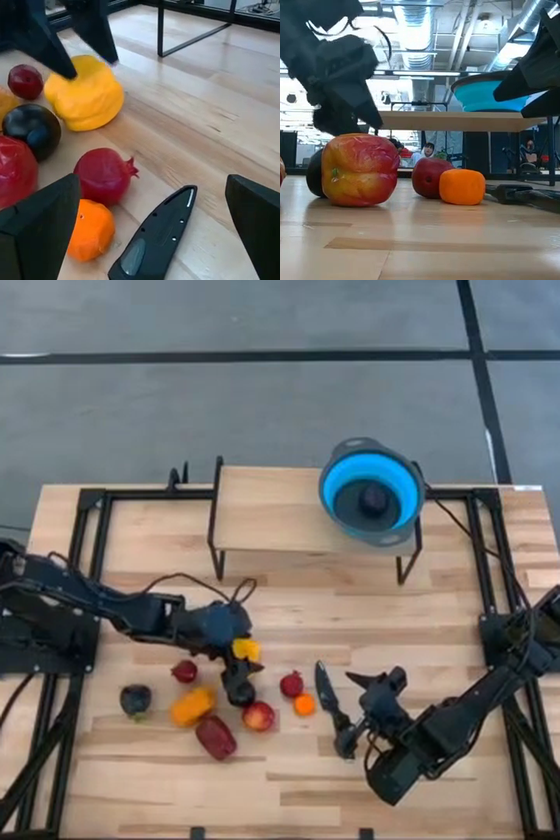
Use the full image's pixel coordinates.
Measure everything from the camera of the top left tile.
* **fingertips to the yellow fruit at 85,93 along approach axis:** 159 mm
* **L/R of the yellow fruit at 85,93 w.r.t. gripper:** Left
